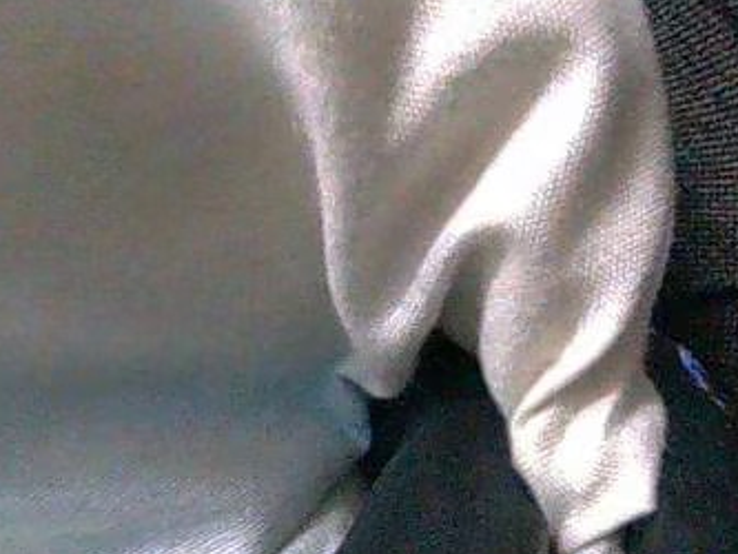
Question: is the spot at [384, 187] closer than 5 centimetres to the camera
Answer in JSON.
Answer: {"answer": false}

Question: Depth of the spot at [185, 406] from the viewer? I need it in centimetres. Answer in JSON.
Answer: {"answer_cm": 7.5}

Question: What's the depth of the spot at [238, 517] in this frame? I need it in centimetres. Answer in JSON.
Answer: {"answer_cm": 7.9}

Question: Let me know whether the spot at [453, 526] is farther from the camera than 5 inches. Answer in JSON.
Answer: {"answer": false}

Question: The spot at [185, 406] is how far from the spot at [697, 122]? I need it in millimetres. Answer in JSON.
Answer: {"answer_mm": 52}

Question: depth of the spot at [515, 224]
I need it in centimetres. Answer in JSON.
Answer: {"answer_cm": 6.3}

